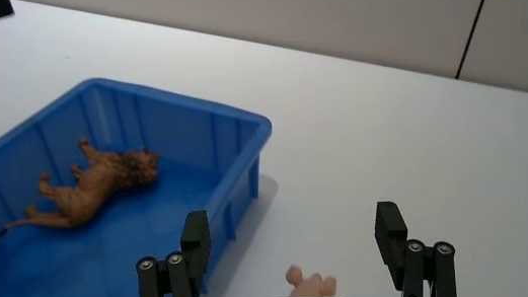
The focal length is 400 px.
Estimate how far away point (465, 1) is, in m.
0.478
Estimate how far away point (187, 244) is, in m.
0.158
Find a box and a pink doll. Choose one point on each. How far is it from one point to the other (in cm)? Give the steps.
Box: at (176, 98), depth ≈ 33.7 cm
Pink doll: at (310, 283), depth ≈ 23.6 cm
Offset across the image ≈ 15.5 cm
Depth offset = 33.7 - 23.6 = 10.1 cm
Straight-line distance = √(offset across the image² + depth offset²) = √(15.5² + 10.1²) = 18.5 cm
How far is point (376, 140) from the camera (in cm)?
41.9
